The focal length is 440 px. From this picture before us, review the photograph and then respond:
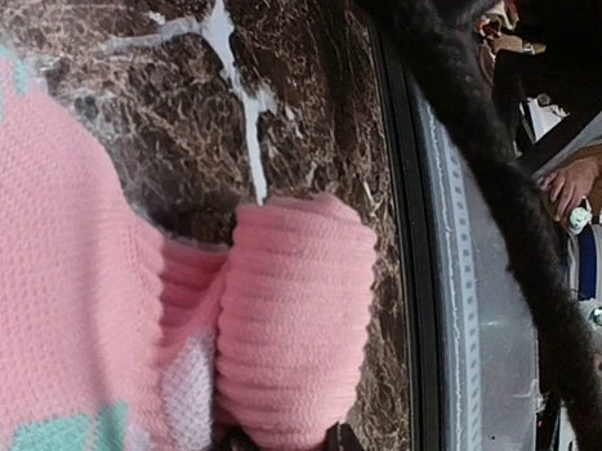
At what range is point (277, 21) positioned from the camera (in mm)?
151

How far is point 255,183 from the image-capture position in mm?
128

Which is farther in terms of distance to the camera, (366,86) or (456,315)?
(456,315)

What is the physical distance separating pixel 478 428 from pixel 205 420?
272 mm

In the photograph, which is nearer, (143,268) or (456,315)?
(143,268)

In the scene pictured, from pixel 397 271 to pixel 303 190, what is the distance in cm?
7.7

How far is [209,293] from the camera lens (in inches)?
3.56

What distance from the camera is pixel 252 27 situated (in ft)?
0.45

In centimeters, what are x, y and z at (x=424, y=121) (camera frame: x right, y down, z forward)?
(7.8, -6.4, 26.6)

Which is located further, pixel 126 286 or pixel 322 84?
pixel 322 84

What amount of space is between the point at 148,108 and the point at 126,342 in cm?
5.5

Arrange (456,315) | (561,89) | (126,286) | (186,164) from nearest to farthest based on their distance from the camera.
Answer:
(126,286), (186,164), (561,89), (456,315)

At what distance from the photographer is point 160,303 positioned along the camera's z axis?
0.09 meters

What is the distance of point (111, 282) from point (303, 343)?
0.125ft

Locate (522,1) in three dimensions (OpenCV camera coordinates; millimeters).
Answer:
(81, -79, 132)

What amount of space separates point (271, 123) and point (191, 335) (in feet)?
0.25

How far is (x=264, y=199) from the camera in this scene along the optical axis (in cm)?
13.1

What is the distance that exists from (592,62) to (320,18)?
0.11m

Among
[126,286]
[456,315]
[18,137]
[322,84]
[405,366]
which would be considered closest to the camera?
[18,137]

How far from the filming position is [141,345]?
0.08m

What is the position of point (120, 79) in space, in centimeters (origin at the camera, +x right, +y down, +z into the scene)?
(-4.2, -3.4, 9.3)

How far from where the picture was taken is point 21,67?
2.36 inches

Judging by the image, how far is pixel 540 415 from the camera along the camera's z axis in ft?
2.15
